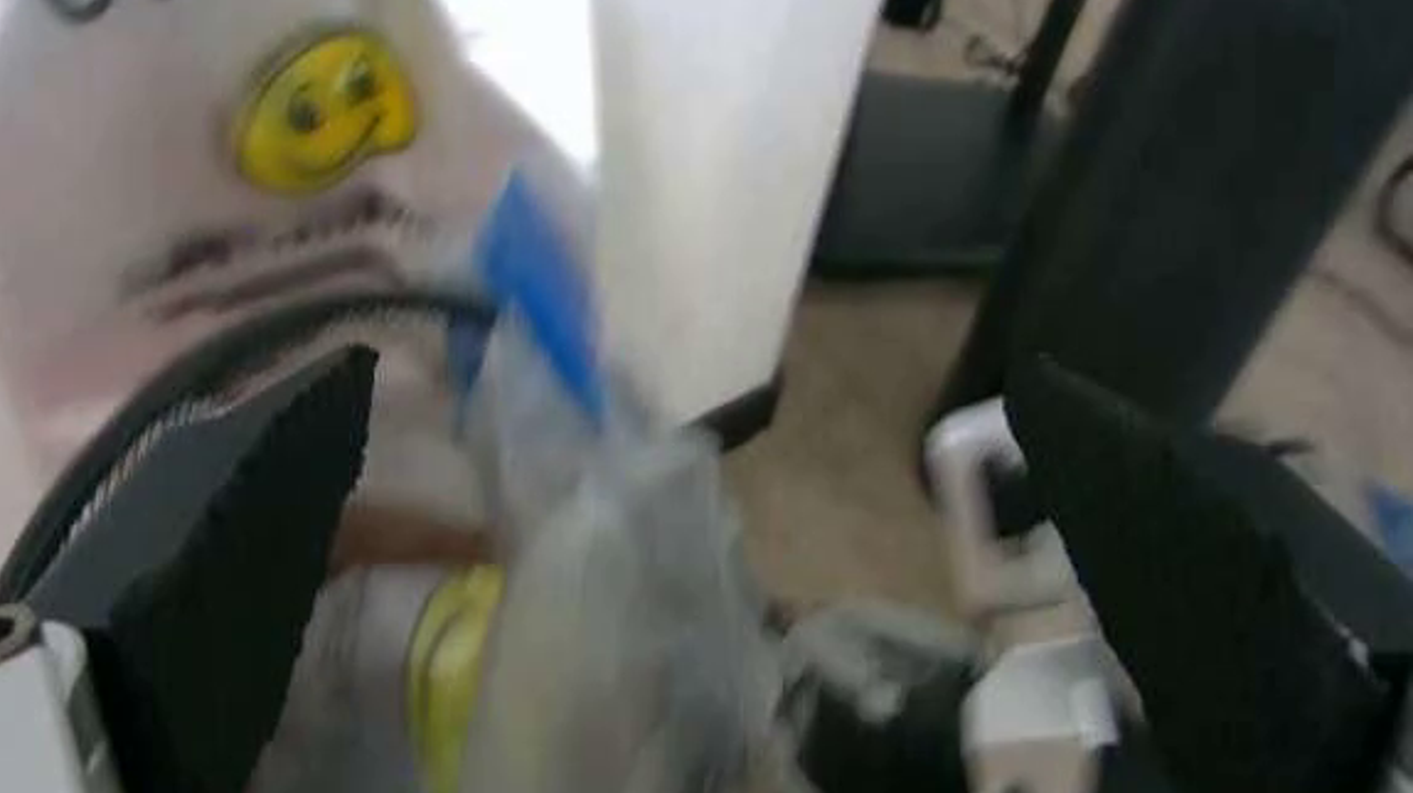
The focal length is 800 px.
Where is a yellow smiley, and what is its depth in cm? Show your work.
Location: (333, 97)
Opposite edges: (237, 155), (399, 68)
Apparent span = √((399 - 237)² + (155 - 68)²) = 184 px
Real span ≈ 8.5 cm
Depth = focal length × real span / apparent span = 800 × 8.5 / 184 = 37.0 cm
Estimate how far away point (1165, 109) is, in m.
0.640
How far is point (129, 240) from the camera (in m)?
0.372
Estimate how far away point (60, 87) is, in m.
0.298
